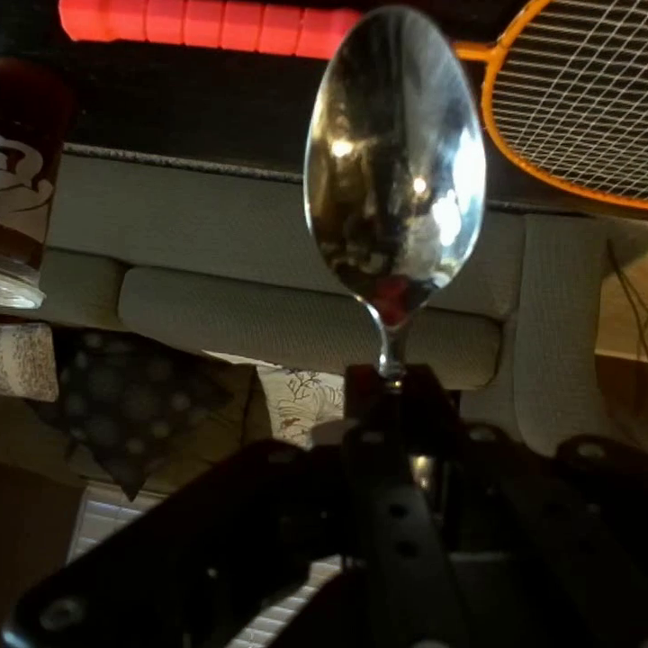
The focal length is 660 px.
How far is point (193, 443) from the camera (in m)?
1.606
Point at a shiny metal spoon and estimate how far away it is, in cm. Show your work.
Location: (395, 151)
Edge pixels: (305, 191), (483, 198)
Size in the image = sqrt((483 - 305)**2 + (198 - 191)**2) = 178 px
True size ~ 4.0 cm
Distance = focal length * true size / size in the image = 660 * 4.0 / 178 = 14.8 cm
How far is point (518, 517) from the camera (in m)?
0.095
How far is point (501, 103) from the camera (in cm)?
36.8
